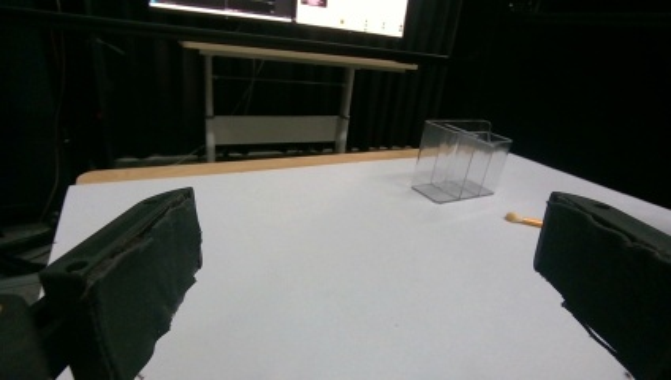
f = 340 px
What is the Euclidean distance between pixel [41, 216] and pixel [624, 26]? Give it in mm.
1853 millimeters

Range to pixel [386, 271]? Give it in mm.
317 millimeters

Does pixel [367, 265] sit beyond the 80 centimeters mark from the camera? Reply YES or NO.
NO

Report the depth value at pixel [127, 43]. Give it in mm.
1780 millimeters

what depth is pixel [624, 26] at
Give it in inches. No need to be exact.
29 inches

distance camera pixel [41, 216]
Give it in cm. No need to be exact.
127 centimeters

